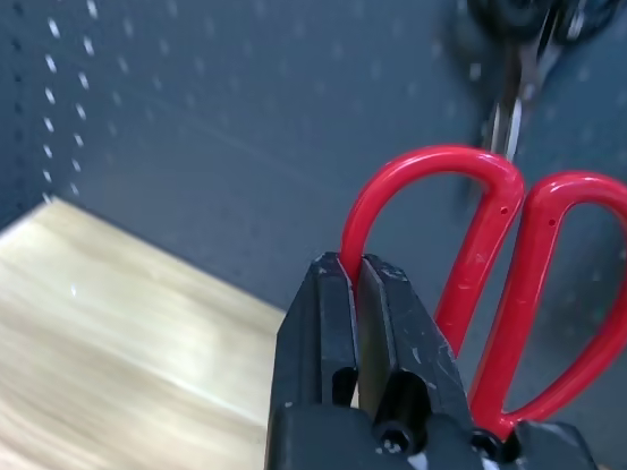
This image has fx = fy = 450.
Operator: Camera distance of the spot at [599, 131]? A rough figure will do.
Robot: About 24 centimeters.
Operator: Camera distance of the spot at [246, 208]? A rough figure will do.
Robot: About 33 centimeters.
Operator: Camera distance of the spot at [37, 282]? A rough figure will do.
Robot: About 32 centimeters.
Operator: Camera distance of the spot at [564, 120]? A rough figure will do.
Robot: About 24 centimeters.
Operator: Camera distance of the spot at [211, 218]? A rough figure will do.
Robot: About 34 centimeters.
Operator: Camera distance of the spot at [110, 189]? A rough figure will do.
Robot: About 35 centimeters.
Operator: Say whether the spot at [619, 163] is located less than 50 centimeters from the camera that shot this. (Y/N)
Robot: Y.
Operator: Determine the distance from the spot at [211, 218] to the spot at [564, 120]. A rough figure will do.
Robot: About 24 centimeters.
